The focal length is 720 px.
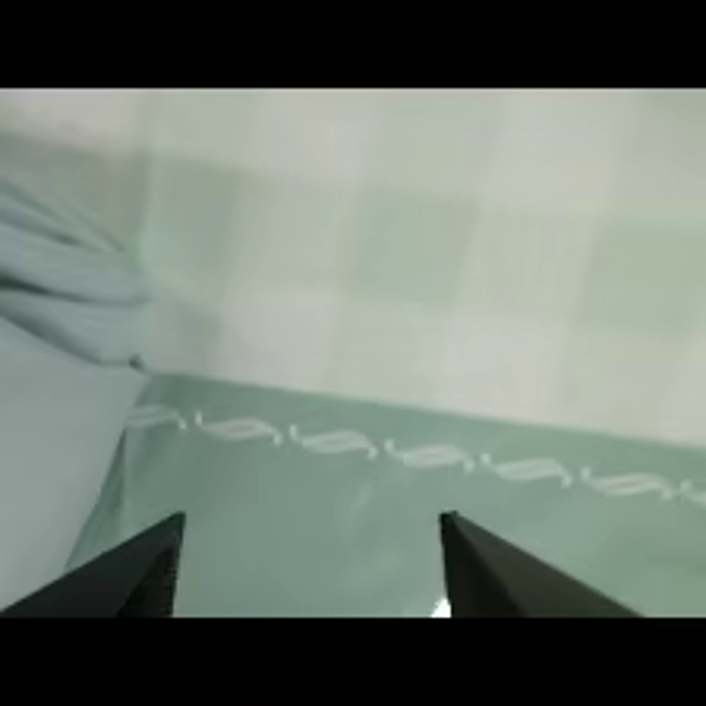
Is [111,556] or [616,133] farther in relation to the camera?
[616,133]

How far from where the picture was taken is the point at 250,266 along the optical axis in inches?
10.02

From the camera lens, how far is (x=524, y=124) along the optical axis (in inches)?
9.26

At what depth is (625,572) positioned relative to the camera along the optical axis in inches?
10.78

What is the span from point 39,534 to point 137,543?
0.433ft

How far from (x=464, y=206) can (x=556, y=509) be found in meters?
0.116

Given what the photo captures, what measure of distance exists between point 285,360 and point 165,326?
45mm

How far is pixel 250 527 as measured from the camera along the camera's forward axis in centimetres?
28.4

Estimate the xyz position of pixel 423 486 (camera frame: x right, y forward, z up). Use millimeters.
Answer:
(44, 272, -35)

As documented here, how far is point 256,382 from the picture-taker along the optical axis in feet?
0.874

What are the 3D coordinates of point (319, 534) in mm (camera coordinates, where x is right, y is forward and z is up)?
(5, 282, -55)

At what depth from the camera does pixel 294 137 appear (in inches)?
9.51

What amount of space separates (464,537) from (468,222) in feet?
0.382

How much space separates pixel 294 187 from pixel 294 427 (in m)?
0.086

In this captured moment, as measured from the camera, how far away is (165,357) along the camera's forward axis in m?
0.267

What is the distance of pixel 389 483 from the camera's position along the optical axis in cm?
27.3

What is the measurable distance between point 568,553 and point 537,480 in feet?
0.106

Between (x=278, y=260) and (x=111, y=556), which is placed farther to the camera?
(x=278, y=260)

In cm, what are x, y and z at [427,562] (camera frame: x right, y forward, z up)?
(4.7, 28.1, -6.6)

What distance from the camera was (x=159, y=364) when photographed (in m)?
0.267
